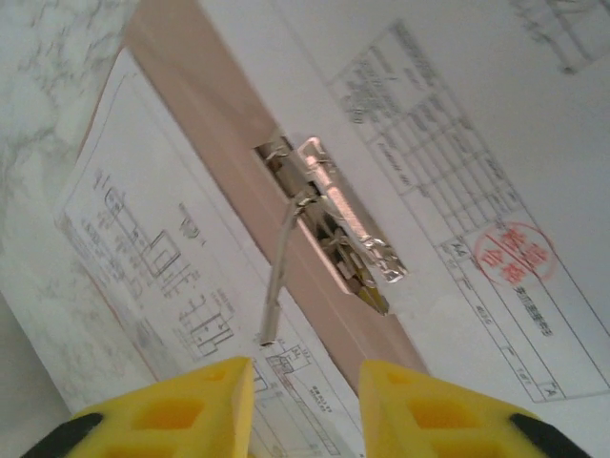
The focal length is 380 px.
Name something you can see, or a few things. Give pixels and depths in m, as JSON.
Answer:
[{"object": "metal clip", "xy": [348, 229], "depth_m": 0.169}]

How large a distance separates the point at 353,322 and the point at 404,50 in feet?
0.403

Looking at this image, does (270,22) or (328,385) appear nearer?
(270,22)

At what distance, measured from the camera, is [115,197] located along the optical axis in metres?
0.274

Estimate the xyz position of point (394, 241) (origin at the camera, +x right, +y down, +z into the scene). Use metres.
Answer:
(0.038, 0.004, 0.158)

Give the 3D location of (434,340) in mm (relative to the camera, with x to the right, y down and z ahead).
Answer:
(57, 47, 164)

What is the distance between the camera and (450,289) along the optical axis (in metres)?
0.152

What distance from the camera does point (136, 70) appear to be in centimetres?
21.4

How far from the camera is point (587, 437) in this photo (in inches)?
5.54

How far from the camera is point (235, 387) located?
0.080m

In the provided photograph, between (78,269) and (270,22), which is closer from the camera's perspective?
(270,22)

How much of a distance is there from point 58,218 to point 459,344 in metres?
0.357

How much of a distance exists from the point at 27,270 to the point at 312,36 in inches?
18.68

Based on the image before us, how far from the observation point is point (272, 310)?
21.8 centimetres

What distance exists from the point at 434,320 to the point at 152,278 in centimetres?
21.1

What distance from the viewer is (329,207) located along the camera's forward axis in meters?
0.171

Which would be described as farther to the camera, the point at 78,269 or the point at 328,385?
the point at 78,269

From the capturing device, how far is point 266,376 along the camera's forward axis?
9.62 inches
